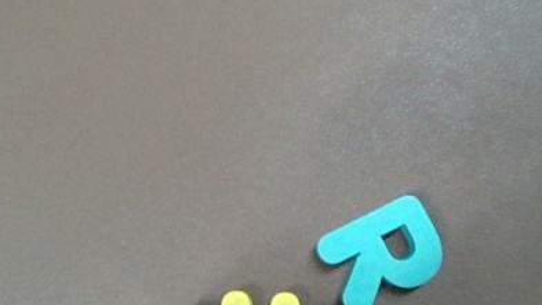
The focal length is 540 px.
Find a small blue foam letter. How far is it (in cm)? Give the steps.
Position in the image: (360, 240)
Endpoints: (349, 272), (435, 229)
Size in pixels = √((435 − 349)² + (272 − 229)²) = 96 px
Actual size ≈ 2.9 cm
Distance from the camera = focal length × actual size / size in pixels = 540 × 2.9 / 96 = 16.3 cm
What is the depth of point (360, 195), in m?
0.167
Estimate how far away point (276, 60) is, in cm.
17.7
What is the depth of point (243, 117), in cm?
17.4
